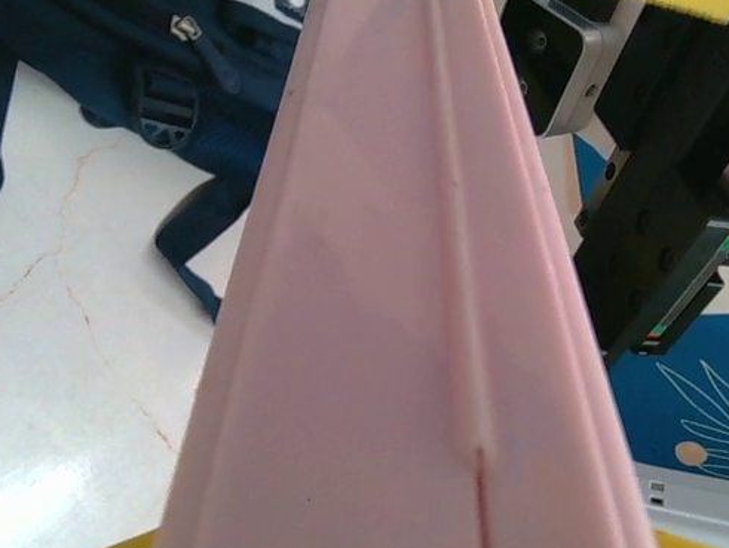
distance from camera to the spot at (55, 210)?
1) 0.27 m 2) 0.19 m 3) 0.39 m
1) 0.27 m
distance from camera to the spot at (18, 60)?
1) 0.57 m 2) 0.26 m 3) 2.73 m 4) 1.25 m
2) 0.26 m
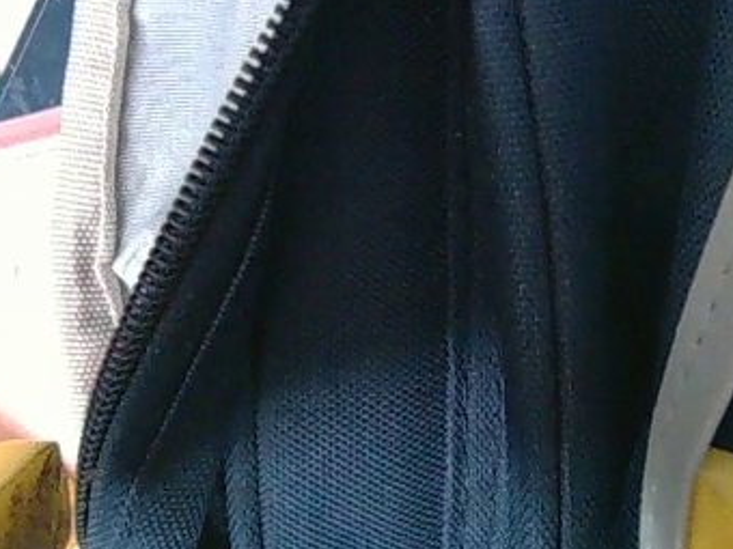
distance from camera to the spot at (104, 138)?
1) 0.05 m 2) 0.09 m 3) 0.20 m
2) 0.09 m
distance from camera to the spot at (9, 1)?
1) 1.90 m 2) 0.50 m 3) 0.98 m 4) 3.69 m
2) 0.50 m
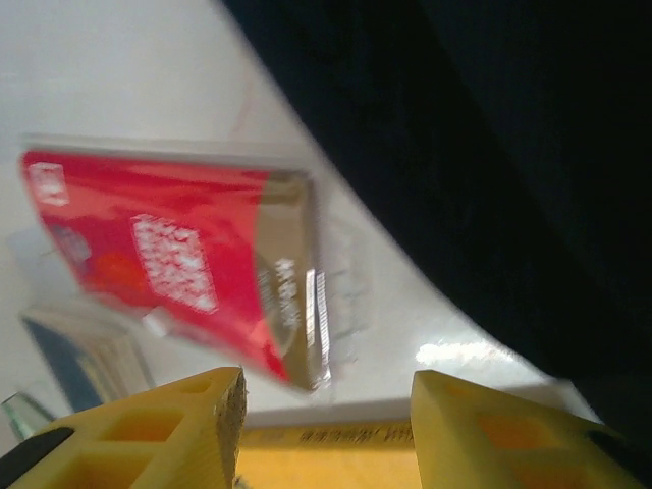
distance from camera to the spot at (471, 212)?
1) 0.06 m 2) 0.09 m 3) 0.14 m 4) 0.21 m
2) 0.09 m
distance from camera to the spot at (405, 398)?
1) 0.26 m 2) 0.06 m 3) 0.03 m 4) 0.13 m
4) 0.13 m
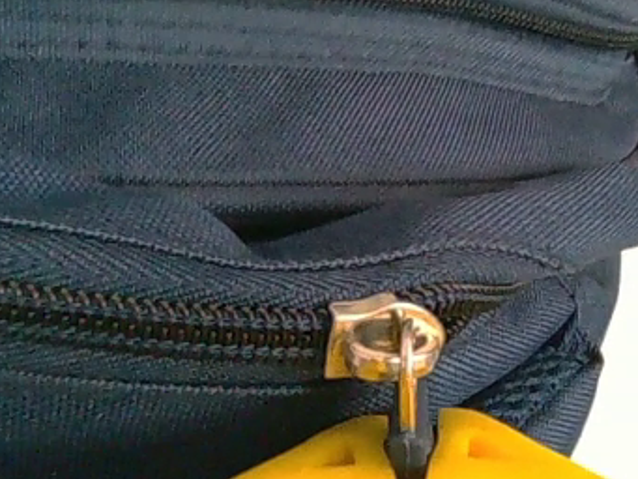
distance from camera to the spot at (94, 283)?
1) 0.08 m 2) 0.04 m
1) 0.08 m
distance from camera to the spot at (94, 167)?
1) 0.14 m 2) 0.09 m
2) 0.09 m
